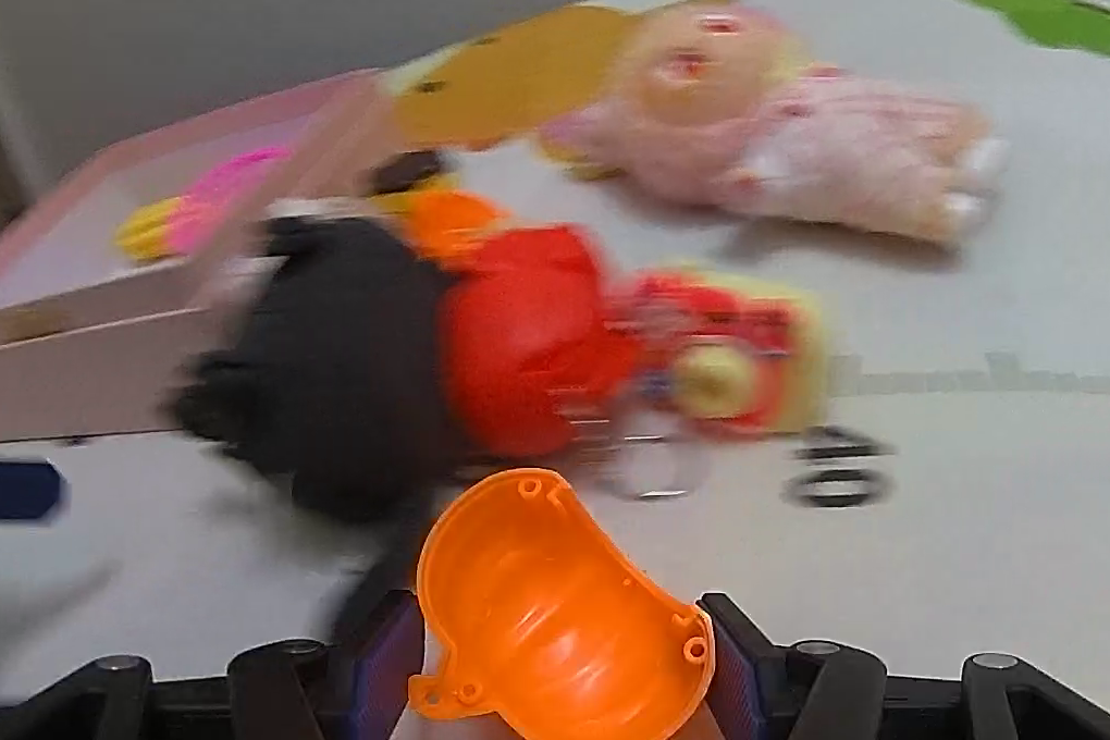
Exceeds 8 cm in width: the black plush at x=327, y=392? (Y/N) N
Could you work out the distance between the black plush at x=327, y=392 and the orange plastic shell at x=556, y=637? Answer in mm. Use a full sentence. The black plush at x=327, y=392 and the orange plastic shell at x=556, y=637 sit about 91 mm from each other.
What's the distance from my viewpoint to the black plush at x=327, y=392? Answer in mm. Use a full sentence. The black plush at x=327, y=392 is at a depth of 190 mm.
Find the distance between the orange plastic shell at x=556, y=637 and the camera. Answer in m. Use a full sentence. The orange plastic shell at x=556, y=637 lies at roughly 0.131 m from the camera.
